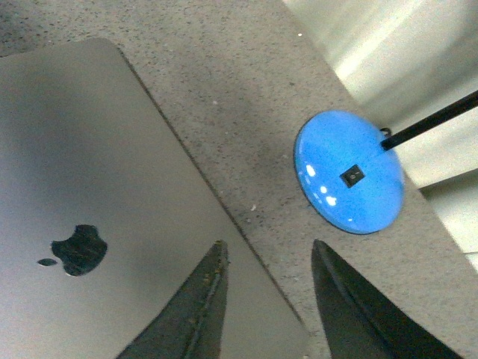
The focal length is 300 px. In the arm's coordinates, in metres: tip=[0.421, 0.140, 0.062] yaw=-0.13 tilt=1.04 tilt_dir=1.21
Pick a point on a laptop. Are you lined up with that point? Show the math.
Laptop: pixel (97, 171)
Going straight down, the gripper lands at: (179, 291)
Offset right in the picture ≈ -0.070 m
Offset up in the picture ≈ 0.079 m
Picture right, in the arm's axes = (cos(yaw), sin(yaw)) = (cos(-0.13), sin(-0.13)) = (0.992, -0.130)
Picture up, in the arm's axes = (-sin(yaw), cos(yaw)) = (0.130, 0.992)
Move = offset right * picture right + offset up * picture up = -0.070 * (0.992, -0.130) + 0.079 * (0.130, 0.992) = (-0.059, 0.087) m
New position = tip + move = (0.421, 0.140) + (-0.059, 0.087) = (0.362, 0.227) m
Length of the move = sqrt((-0.059)^2 + 0.087^2) = 0.105 m
Lined up (within 0.02 m)? 0.105 >= 0.02, so no
